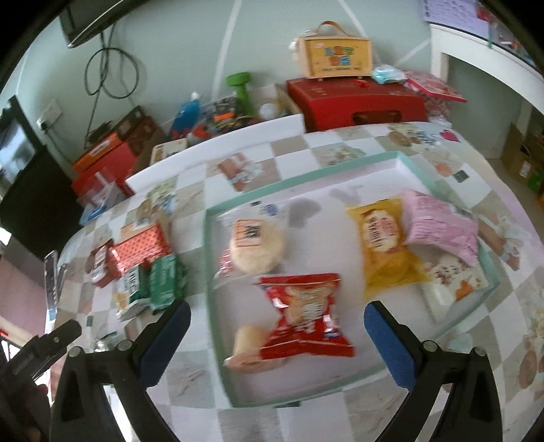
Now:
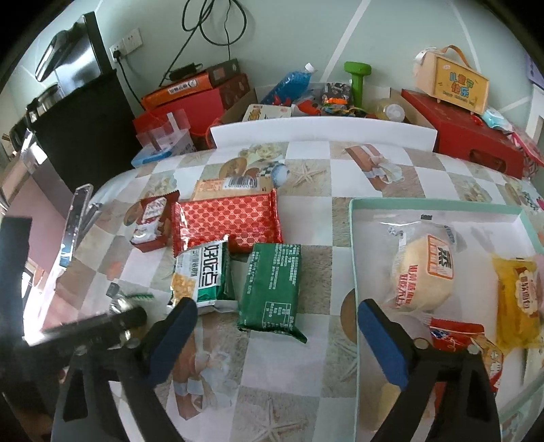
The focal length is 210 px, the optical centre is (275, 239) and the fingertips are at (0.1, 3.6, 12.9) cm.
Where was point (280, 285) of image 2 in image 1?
[167, 280]
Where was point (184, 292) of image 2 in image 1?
[123, 301]
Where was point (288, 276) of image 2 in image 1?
[170, 274]
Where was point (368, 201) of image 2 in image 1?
[218, 206]
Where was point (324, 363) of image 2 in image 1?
[205, 325]
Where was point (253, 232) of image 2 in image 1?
[154, 253]
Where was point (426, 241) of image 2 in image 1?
[236, 225]
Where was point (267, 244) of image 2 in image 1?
[160, 258]
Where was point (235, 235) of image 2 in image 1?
[146, 258]
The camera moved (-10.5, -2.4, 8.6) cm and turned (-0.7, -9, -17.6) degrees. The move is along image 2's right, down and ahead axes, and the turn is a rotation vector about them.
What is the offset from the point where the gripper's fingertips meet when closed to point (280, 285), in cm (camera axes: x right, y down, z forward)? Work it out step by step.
Match in image 1: (167, 280)
Lens distortion: too large to triangulate
Depth by eye: about 15.4 cm
Right of the camera = (x - centre x) * depth / focal length = (280 - 275) * 15.4 / 210 = 0.4 cm
Down from the camera = (y - centre y) * depth / focal length = (285 - 239) * 15.4 / 210 = 3.4 cm
From the fingertips = (right, down, depth) - fingertips = (0.4, 3.4, 15.4) - (0.1, 3.6, 12.9) = (0.3, -0.2, 2.5) cm
Between the fingers? no
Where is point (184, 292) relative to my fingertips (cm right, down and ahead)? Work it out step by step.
Match in image 1: (123, 301)
Lens distortion: large, but it mostly cancels out here
Corrected for the turn = (123, 301) rotated by (0.7, 9, 17.6) degrees = (159, 253)
Shift in y = 253 - 292 = -39 px
Pixels from centre = 253 - 239 = 14 px
Depth = (focal length * move down - pixels from centre * move ahead) / shift = (210 * (-2.4) - 14 * 8.6) / (-39) = (-504 - 120.4) / (-39) = -624.4 / (-39) = 16.0 cm
Right of the camera: about -7.6 cm
Down from the camera: about 4.4 cm
From the fingertips = (right, down, depth) - fingertips = (-7.6, 4.4, 16.0) - (0.1, 3.6, 12.9) = (-7.7, 0.8, 3.1) cm
Between the fingers? no
